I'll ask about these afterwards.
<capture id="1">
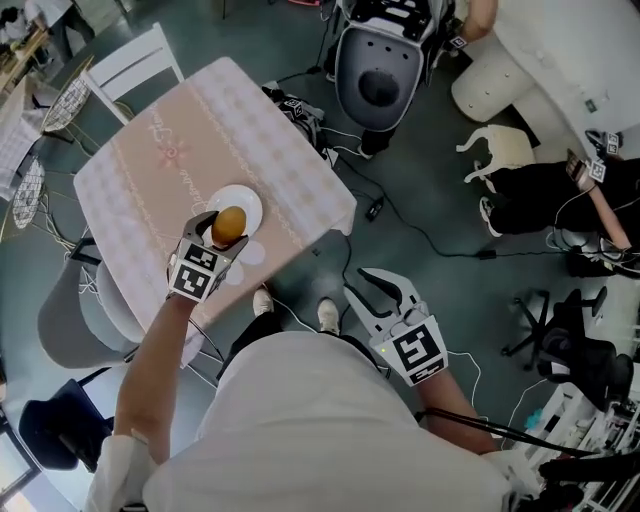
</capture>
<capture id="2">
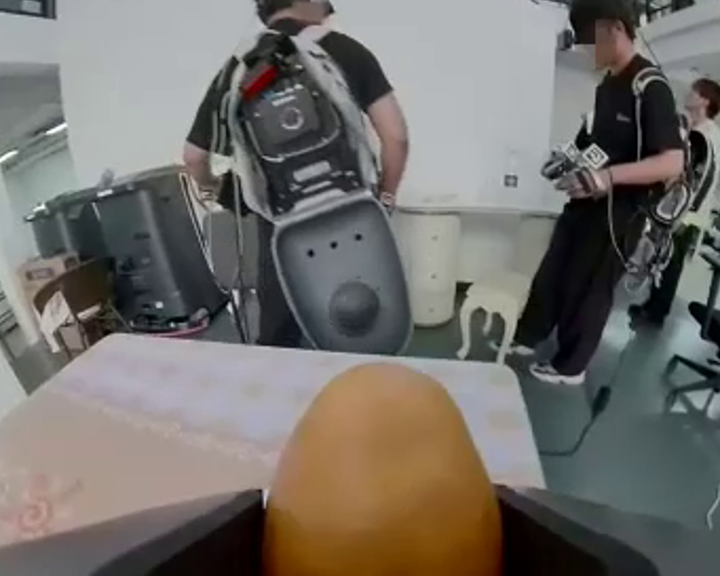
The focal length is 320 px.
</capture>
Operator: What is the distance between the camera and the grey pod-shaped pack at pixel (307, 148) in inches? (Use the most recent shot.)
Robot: 31.7
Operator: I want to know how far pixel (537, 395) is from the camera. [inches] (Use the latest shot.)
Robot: 52.9
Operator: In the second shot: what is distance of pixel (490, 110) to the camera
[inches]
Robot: 76.9
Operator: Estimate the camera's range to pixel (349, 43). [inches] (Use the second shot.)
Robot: 31.2
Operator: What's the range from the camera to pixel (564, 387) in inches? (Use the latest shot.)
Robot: 53.9
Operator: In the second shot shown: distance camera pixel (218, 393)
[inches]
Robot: 14.3
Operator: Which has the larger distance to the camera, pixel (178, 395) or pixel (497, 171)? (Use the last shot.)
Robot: pixel (497, 171)
